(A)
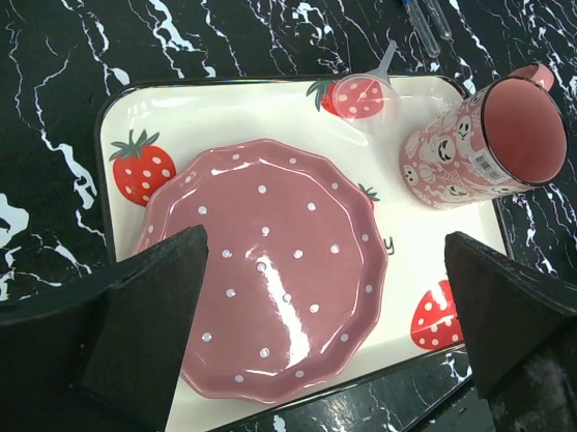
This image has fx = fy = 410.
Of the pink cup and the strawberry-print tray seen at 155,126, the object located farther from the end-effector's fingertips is the strawberry-print tray.
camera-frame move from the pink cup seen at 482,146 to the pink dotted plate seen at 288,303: 14.1cm left, 12.0cm down and 3.2cm forward
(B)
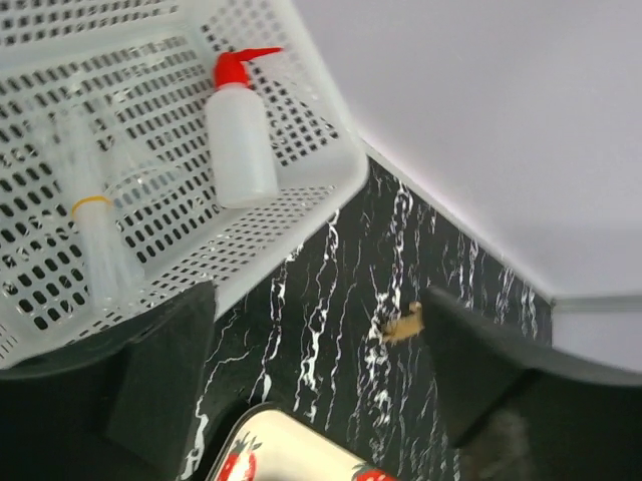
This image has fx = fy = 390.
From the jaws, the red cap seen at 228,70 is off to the left as seen in the photo.
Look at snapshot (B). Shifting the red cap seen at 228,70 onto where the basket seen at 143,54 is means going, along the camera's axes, 7.7cm left, 1.2cm up and 0.8cm back.
